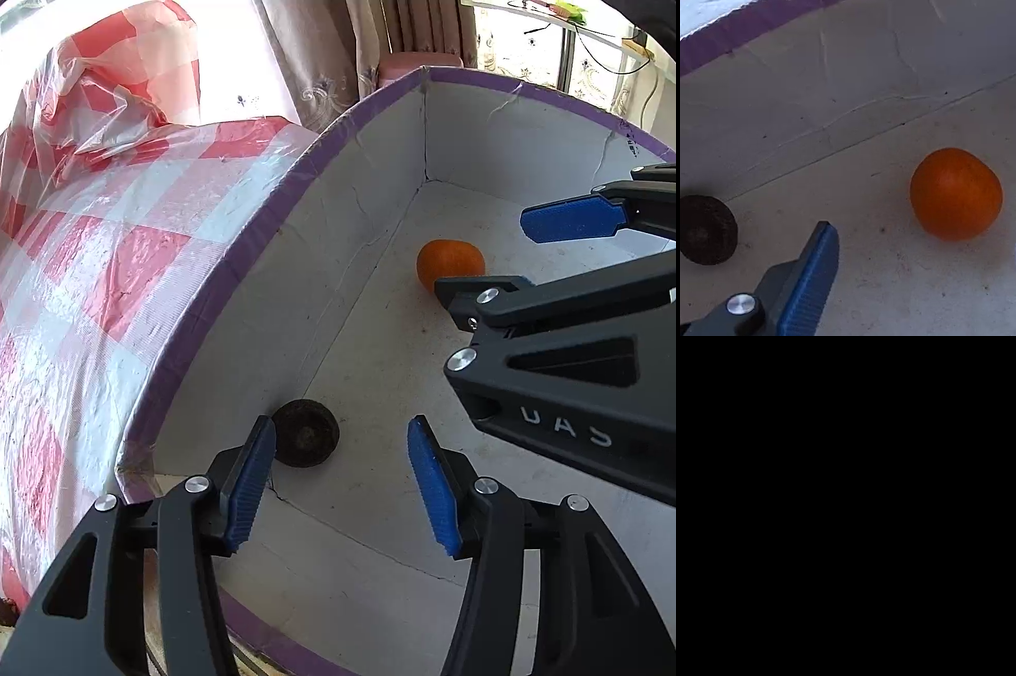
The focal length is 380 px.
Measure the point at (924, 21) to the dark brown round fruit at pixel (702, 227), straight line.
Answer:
15.2 cm.
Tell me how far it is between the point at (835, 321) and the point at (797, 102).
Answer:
11.0 cm.
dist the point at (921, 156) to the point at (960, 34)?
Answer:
7.3 cm.
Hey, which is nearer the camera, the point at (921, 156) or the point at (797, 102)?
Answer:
The point at (797, 102).
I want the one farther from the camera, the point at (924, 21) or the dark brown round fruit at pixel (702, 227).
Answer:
The dark brown round fruit at pixel (702, 227).
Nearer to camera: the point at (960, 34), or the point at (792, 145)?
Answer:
The point at (960, 34).
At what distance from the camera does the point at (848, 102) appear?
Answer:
18.8 cm.
